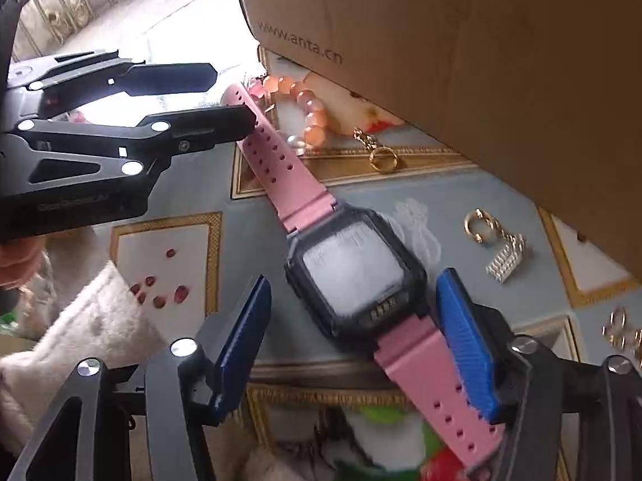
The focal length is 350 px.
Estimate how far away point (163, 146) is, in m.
0.106
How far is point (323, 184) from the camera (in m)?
0.144
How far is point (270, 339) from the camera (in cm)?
11.0
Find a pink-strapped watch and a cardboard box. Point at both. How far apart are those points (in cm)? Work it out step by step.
Pink-strapped watch: at (359, 281), depth ≈ 9.9 cm
Cardboard box: at (540, 32), depth ≈ 8.3 cm
Offset in the image plane ≈ 9.1 cm
Depth offset = 9.9 − 8.3 = 1.6 cm
Total distance = √(offset in the image plane² + depth offset²) = √(9.1² + 1.6²) = 9.2 cm
